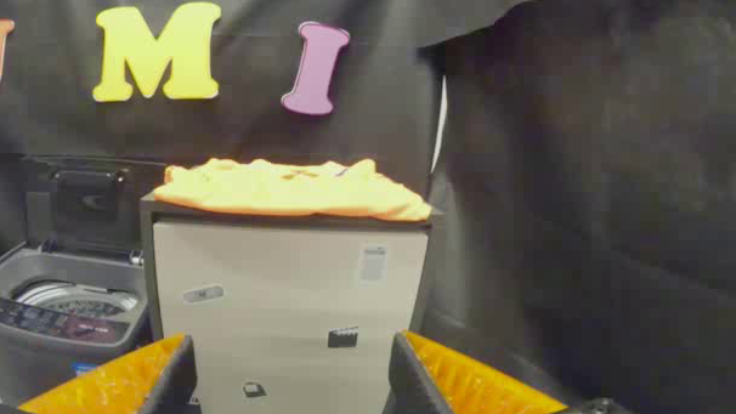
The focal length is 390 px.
the spot at pixel <609, 182> depth value	0.591 m
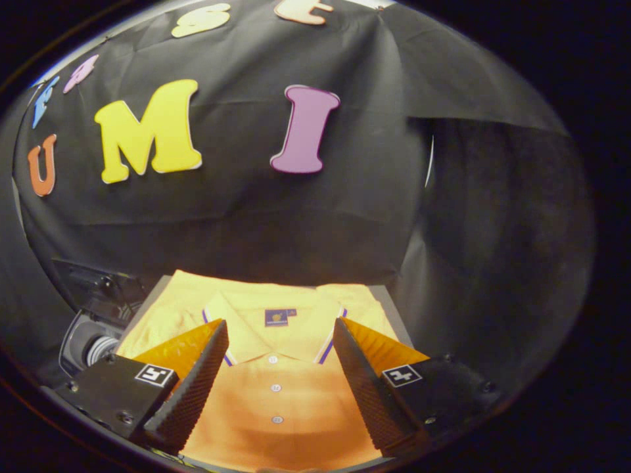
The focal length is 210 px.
the spot at pixel <192, 189> depth value	0.495 m
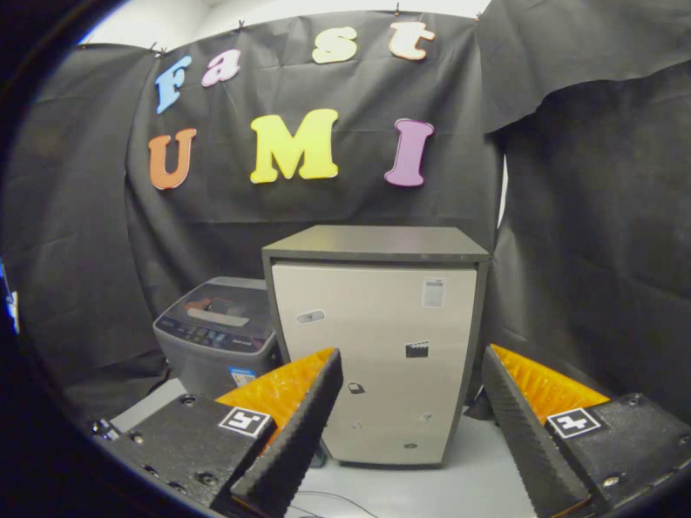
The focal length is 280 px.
the spot at pixel <518, 150> depth value	0.728 m
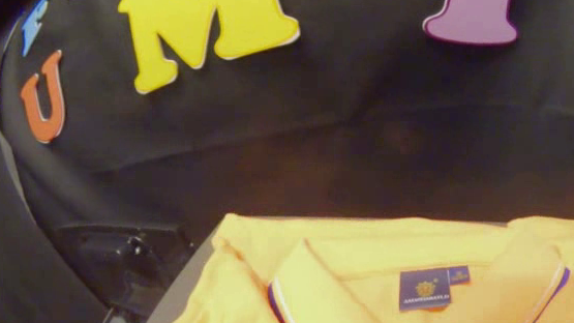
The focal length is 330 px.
the spot at pixel <276, 26> depth value	0.507 m
